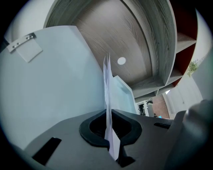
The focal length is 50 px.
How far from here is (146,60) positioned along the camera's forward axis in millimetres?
245

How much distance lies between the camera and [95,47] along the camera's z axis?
0.203m

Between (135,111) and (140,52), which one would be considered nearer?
(140,52)

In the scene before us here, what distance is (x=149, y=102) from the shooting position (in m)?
1.976

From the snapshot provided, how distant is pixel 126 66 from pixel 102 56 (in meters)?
0.157

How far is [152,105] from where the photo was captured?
1648 mm

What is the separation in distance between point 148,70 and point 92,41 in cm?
41.1

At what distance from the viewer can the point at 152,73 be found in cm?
32.2

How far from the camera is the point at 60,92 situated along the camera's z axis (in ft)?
0.215

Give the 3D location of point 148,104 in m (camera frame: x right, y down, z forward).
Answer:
(1.806, 0.874, 1.790)

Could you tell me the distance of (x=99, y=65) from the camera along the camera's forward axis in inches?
11.28

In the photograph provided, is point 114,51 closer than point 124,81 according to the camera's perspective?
Yes

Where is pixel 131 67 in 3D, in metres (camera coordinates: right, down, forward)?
(0.153, -0.118, 0.301)

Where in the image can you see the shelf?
(140, 39)

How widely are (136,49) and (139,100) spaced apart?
605mm

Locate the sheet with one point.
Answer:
[107,96]

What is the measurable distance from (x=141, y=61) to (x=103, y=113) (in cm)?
34.2

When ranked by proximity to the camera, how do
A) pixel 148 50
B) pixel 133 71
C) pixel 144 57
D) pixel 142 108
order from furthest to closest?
pixel 142 108 → pixel 133 71 → pixel 144 57 → pixel 148 50

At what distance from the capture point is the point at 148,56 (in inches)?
8.74
